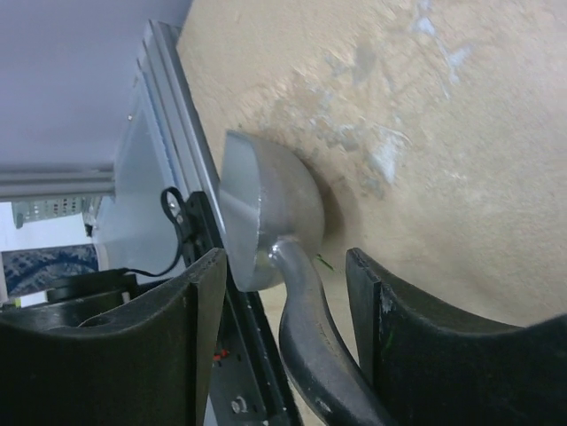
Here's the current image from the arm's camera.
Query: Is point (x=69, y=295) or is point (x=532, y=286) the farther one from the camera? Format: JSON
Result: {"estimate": "point (x=69, y=295)"}
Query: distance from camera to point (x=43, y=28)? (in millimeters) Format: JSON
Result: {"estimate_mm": 327}
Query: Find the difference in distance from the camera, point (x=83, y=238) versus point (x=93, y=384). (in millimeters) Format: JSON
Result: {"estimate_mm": 1066}
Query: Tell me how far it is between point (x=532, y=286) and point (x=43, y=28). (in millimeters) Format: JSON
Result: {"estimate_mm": 432}
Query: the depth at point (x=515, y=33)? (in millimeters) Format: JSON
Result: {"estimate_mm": 120}
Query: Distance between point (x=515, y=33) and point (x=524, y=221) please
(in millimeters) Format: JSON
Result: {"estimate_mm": 66}
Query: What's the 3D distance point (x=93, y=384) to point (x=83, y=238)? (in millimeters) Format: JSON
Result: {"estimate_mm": 1243}
